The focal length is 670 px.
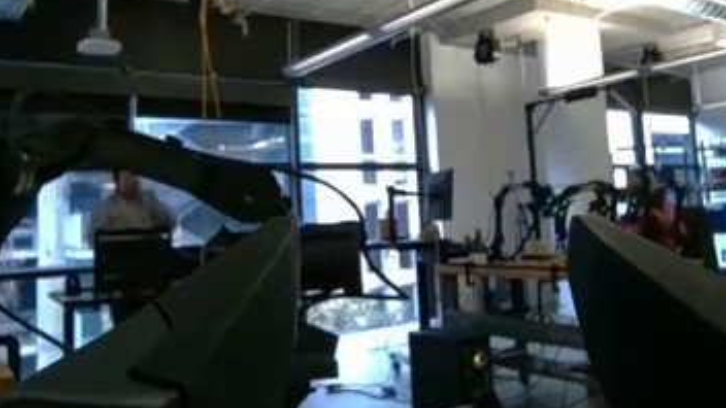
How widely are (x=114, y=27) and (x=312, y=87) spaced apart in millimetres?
1368

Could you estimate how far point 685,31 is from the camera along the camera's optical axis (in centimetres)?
456.7

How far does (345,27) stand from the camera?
4.829m

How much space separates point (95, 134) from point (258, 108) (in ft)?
13.278

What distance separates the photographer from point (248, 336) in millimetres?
80

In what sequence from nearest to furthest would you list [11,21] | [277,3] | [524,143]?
[11,21]
[277,3]
[524,143]

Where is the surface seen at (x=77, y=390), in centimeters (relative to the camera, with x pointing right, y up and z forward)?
(-2.4, -1.6, 6.0)

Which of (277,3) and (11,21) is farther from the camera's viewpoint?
(277,3)

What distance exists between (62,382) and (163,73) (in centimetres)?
452.4

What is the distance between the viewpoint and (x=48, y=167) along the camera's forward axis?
64.2cm

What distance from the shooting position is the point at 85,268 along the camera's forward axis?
377.0 cm

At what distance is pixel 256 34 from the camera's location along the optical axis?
15.134 feet

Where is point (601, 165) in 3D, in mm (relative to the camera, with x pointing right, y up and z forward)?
(1653, 265, 4603)

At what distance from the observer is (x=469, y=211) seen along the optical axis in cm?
470.9

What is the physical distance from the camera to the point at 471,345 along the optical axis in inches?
140.44

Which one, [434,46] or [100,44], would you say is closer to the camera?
[100,44]

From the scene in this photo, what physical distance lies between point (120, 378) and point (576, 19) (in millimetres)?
5044

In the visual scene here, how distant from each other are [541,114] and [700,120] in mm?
1068

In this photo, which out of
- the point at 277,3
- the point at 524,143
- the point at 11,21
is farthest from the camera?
the point at 524,143

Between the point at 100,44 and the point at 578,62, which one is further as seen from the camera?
the point at 578,62

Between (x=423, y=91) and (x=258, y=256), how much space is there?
478.6 centimetres

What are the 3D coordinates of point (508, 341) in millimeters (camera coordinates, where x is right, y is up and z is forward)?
(872, -814, 4084)

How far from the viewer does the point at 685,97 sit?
178.22 inches
